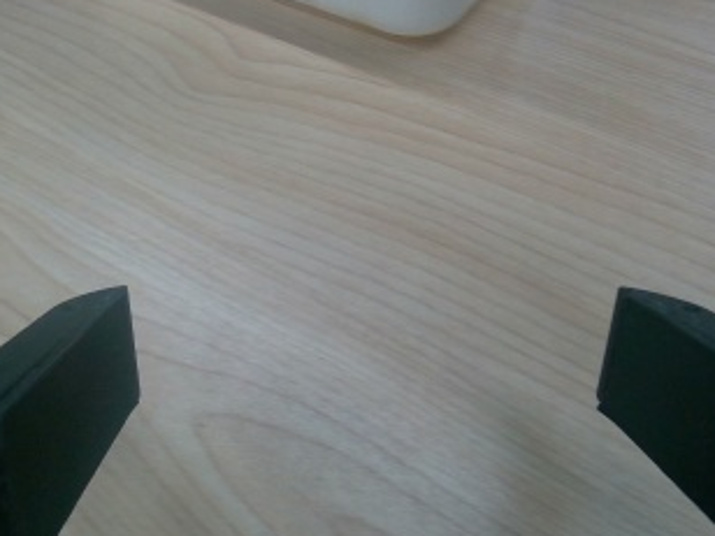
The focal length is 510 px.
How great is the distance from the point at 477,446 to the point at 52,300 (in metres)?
0.118

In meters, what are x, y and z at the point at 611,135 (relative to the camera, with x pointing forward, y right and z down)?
(0.176, 0.085, -0.045)

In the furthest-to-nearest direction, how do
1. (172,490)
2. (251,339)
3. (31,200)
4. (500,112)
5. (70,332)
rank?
(500,112) > (31,200) > (251,339) > (172,490) > (70,332)

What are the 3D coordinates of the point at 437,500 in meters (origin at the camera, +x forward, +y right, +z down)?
(0.110, 0.017, 0.050)

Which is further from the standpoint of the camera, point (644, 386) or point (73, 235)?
point (73, 235)

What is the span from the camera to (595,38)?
0.207m

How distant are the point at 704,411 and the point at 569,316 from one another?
0.203 feet

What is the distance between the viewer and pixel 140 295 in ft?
0.443

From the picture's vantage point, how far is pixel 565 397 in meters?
0.124

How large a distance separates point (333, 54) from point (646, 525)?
7.05 inches

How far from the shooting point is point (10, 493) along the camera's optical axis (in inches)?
2.17

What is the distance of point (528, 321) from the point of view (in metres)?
0.135

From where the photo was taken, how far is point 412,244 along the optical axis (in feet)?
0.486

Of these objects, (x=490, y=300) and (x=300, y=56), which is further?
(x=300, y=56)

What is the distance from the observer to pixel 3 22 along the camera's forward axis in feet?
0.686

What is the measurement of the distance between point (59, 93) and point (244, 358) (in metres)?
0.135

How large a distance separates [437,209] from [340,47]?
89mm

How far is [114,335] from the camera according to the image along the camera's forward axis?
0.080 metres

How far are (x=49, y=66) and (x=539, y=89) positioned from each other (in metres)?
0.190

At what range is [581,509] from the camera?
0.111m

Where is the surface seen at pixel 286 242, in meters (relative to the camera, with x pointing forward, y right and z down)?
(0.147, -0.021, -0.007)

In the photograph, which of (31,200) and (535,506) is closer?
(535,506)

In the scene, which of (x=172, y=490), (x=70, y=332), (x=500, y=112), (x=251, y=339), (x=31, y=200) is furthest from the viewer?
(x=500, y=112)
